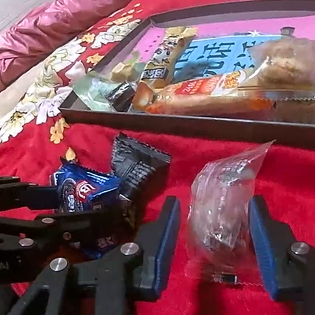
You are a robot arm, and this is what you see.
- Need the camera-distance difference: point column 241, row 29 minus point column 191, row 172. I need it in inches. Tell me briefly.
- Measured from the camera, point column 241, row 29 sits behind point column 191, row 172 by 3.8 inches.
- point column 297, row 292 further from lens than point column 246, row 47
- No.
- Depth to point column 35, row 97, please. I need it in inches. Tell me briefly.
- Point column 35, row 97 sits 17.2 inches from the camera.
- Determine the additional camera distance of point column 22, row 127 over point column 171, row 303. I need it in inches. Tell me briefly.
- With point column 171, row 303 set to zero depth, point column 22, row 127 sits at 9.2 inches.
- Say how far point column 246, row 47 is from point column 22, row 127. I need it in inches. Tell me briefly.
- Point column 22, row 127 lies at a distance from point column 246, row 47 of about 14.1 inches.
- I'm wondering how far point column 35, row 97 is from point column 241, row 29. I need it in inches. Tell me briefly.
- The Euclidean distance from point column 241, row 29 to point column 35, row 97 measures 15.7 inches.
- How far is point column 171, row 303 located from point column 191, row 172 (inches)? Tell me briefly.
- The distance of point column 171, row 303 from point column 191, row 172 is about 3.6 inches.
